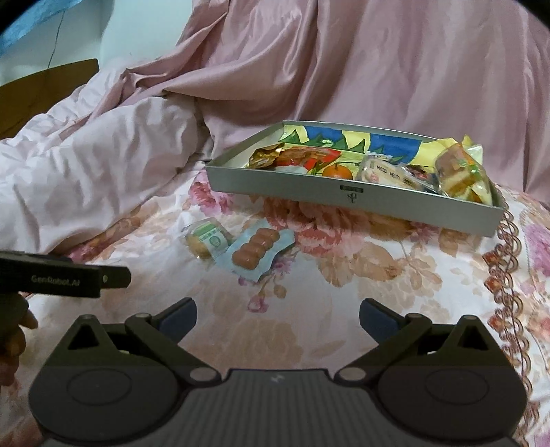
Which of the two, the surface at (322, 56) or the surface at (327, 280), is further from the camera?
surface at (322, 56)
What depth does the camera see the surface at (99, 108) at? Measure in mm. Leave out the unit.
373
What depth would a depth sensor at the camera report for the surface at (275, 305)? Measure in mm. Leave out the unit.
233
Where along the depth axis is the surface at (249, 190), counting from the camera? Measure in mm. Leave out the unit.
289
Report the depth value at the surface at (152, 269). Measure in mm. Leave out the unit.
267
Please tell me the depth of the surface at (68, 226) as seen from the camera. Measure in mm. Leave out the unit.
255
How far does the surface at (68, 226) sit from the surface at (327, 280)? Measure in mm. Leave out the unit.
335
